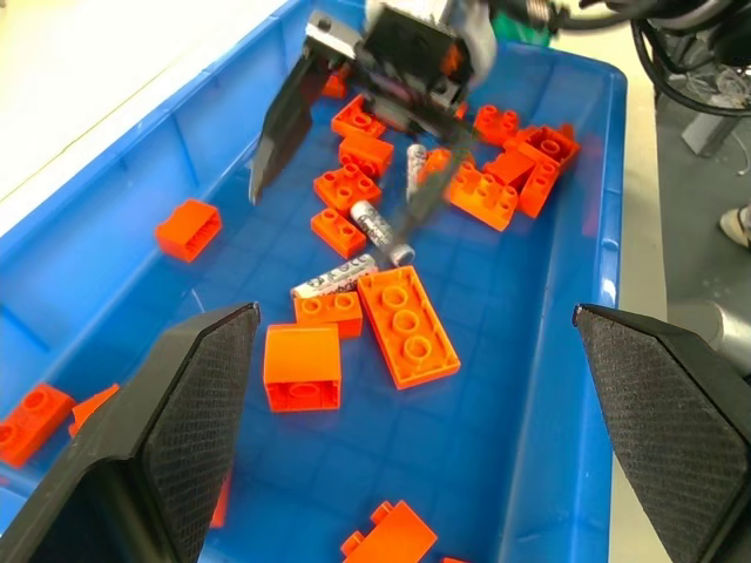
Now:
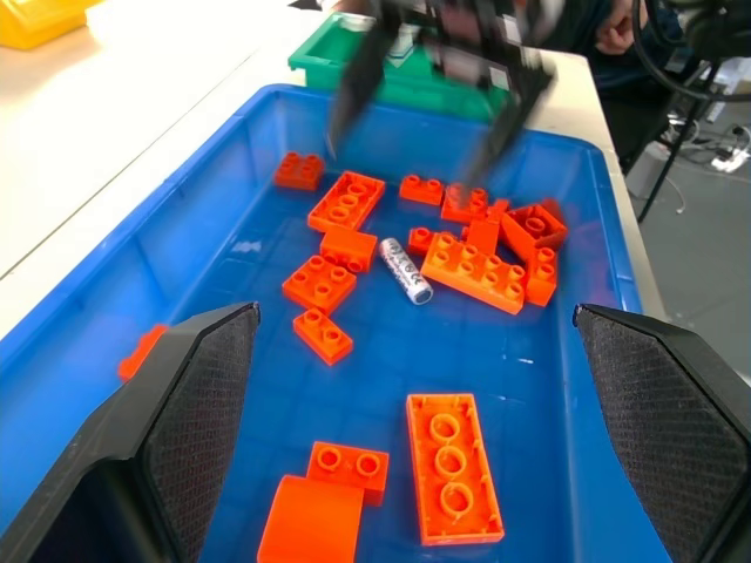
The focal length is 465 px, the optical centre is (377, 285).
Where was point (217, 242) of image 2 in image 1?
[248, 136]
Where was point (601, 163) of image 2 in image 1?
[622, 91]
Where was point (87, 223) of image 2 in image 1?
[134, 111]
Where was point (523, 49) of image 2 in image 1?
out of view
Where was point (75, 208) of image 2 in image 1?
[124, 97]
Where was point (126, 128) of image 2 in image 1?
[172, 26]
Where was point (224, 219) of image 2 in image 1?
[255, 116]
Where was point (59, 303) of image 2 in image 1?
[107, 163]
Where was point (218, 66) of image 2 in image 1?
out of view
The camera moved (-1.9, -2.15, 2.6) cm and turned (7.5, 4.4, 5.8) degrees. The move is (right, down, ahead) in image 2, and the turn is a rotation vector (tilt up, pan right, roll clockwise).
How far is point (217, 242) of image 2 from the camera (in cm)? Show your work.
Same point in image 1: (248, 136)
Lens distortion: small
Without the rotation = (248, 136) rotated by (-7.5, -4.4, -5.8) degrees = (202, 213)
Parallax in y = 213 - 242 = -29 px
Pixels from centre = 213 - 285 = -72 px
Depth = (focal length · move down - pixels from centre · move ahead) / parallax = (465 · (-2.15) - (-72) · 2.6) / (-29) = (-999.75 - (-187.2)) / (-29) = -812.55 / (-29) = 28.0 cm
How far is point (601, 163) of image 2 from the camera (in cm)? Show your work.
Same point in image 1: (622, 91)
Lens distortion: small
Without the rotation = (622, 91) rotated by (-7.5, -4.4, -5.8) degrees = (552, 144)
Parallax in x = 552 - 601 = -49 px
Pixels from centre = 552 - 377 = 175 px
Depth = (focal length · move right - pixels from centre · move ahead) / parallax = (465 · (-1.9) - 175 · 2.6) / (-49) = (-883.5 - 455) / (-49) = -1338.5 / (-49) = 27.3 cm
